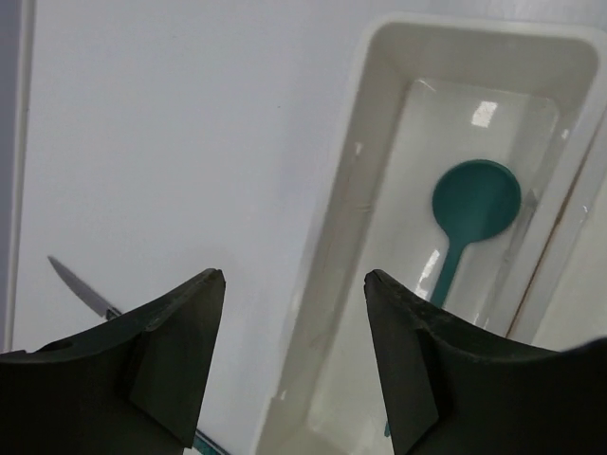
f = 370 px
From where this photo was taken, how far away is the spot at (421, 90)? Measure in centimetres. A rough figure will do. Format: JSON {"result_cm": 21}
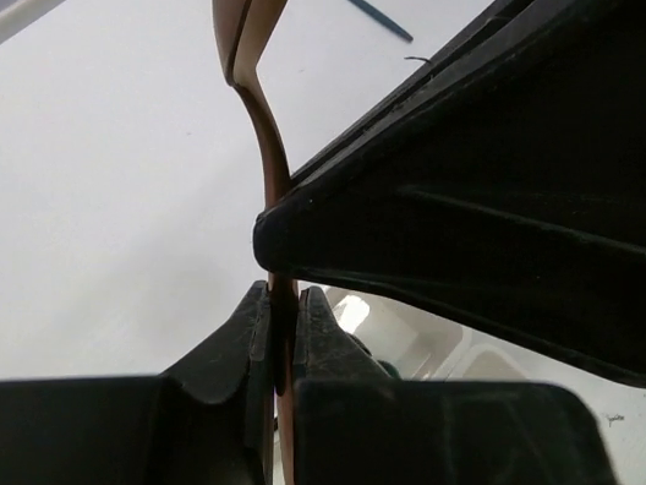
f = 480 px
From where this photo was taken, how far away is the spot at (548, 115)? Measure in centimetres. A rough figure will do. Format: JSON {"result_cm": 7}
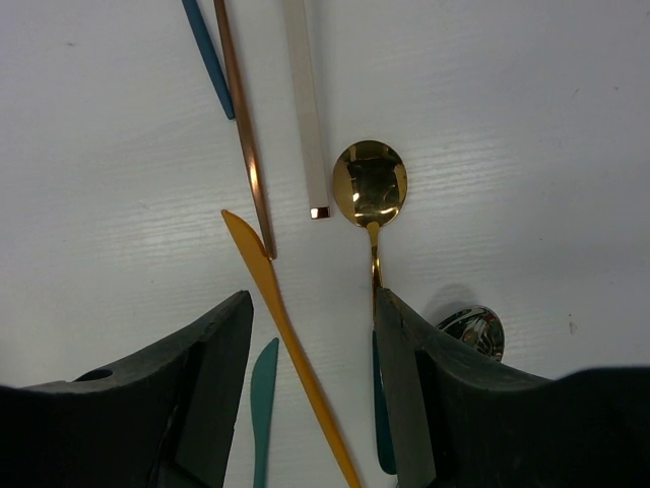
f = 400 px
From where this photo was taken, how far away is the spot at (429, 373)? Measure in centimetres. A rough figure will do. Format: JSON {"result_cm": 7}
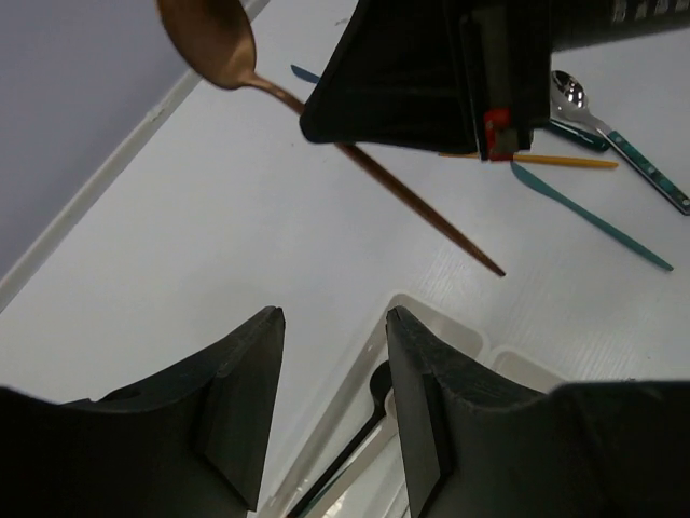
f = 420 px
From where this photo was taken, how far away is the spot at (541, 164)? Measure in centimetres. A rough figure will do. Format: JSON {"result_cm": 46}
